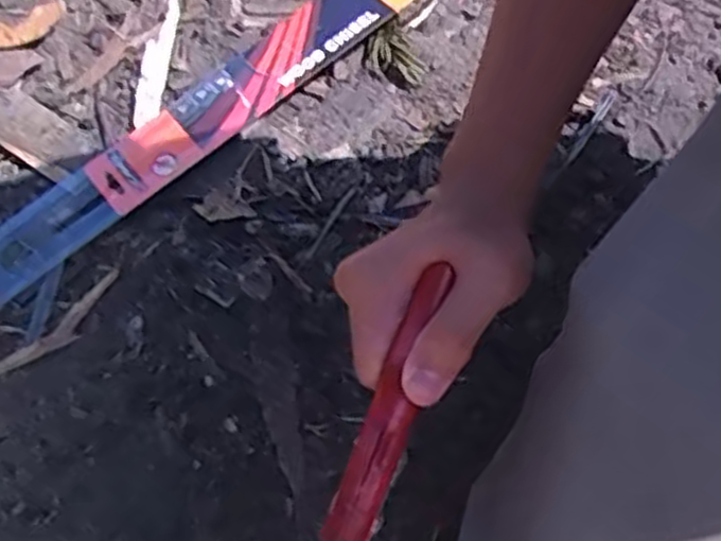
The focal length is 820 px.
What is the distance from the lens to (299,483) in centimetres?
58.2

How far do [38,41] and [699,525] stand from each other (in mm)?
668

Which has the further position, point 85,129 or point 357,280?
point 85,129

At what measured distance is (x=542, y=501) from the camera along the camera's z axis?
0.362 metres

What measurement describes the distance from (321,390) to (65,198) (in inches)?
10.54

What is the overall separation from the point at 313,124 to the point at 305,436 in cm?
27.6

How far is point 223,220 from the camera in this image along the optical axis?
66.9 cm

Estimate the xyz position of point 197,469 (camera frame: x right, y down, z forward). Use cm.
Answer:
(-11.7, 14.2, 59.3)

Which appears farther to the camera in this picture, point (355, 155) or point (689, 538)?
point (355, 155)

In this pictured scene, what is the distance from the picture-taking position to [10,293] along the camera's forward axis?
648 mm

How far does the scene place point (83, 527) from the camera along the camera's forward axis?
1.897 feet

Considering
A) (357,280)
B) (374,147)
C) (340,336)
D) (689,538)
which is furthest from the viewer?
(374,147)

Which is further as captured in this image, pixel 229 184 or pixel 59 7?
pixel 59 7

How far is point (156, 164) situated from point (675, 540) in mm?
495

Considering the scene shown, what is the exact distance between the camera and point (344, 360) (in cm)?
61.6

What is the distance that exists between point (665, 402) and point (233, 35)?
0.547 metres

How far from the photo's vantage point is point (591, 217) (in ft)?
2.163

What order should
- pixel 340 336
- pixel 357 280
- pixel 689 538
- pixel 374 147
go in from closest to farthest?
1. pixel 689 538
2. pixel 357 280
3. pixel 340 336
4. pixel 374 147

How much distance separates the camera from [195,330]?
24.97 inches

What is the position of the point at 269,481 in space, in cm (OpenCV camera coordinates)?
(-6.5, 14.8, 58.5)

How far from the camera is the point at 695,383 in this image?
32.2 centimetres

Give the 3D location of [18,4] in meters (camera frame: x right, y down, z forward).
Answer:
(-0.320, -0.248, 0.747)

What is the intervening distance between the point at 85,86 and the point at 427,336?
0.499 metres
